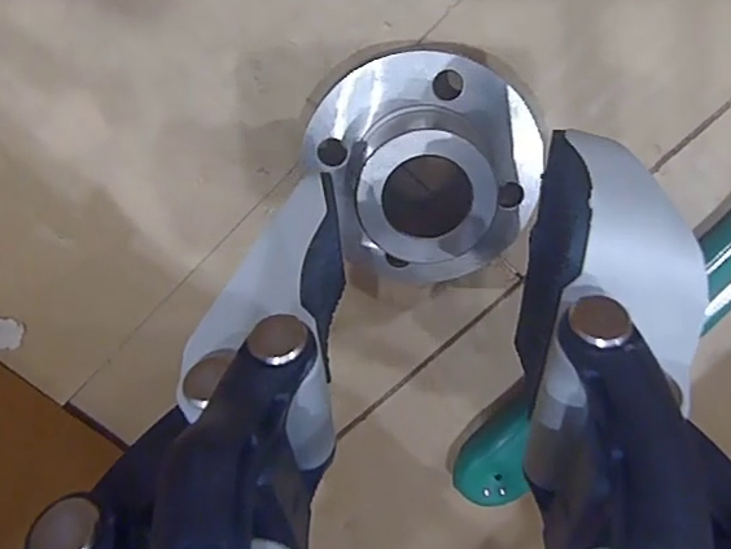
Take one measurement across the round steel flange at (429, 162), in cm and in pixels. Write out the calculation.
Physical span ≈ 5.4 cm
Edges: (381, 56), (478, 269)
Span in the image = √((478 − 381)² + (269 − 56)²) = 234 px
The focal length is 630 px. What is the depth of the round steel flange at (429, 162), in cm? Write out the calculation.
Depth = focal length × physical span / span in the image = 630 × 5.4 / 234 = 14.5 cm
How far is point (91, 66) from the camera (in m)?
0.14
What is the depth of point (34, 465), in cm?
14.7
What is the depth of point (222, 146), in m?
0.14
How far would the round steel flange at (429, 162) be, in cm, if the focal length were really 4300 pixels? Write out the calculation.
Depth = focal length × physical span / span in the image = 4300 × 5.4 / 234 = 99.2 cm
